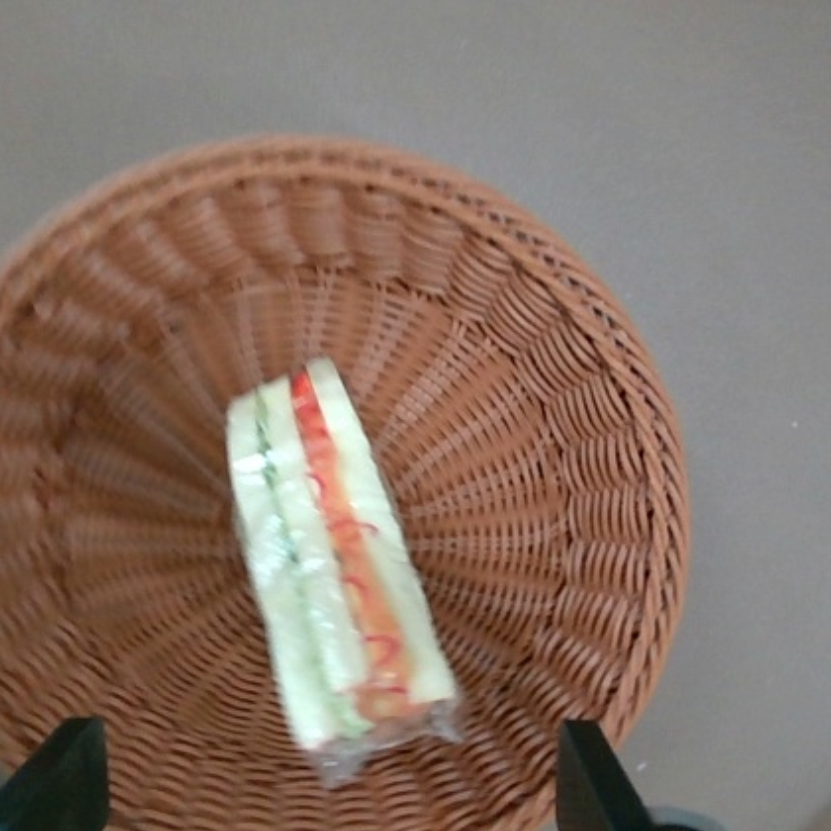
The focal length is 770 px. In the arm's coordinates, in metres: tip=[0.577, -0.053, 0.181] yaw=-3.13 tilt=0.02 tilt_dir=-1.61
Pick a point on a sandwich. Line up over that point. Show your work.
Sandwich: at (335, 574)
Going straight down, the gripper lands at: (352, 630)
Offset right in the picture ≈ -0.006 m
Offset up in the picture ≈ 0.013 m
Picture right, in the arm's axes = (cos(yaw), sin(yaw)) = (cos(-3.13), sin(-3.13)) = (-1.000, -0.012)
Picture up, in the arm's axes = (-sin(yaw), cos(yaw)) = (0.012, -1.000)
Move = offset right × picture right + offset up × picture up = -0.006 × (-1.000, -0.012) + 0.013 × (0.012, -1.000) = (0.006, -0.013) m
New position = tip + move = (0.577, -0.053) + (0.006, -0.013) = (0.583, -0.066) m
Length of the move = √(0.006² + (-0.013)²) = 0.014 m
Lined up already (within 0.02 m)? 0.014 < 0.02, so yes
